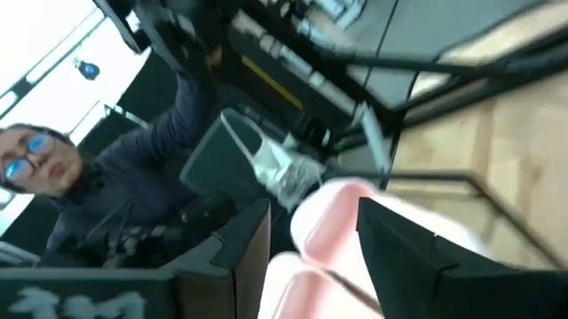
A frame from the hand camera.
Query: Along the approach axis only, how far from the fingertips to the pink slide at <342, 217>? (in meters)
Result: Roughly 0.154 m
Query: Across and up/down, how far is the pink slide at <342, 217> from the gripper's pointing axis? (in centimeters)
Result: 4.6 cm to the right and 9.7 cm down
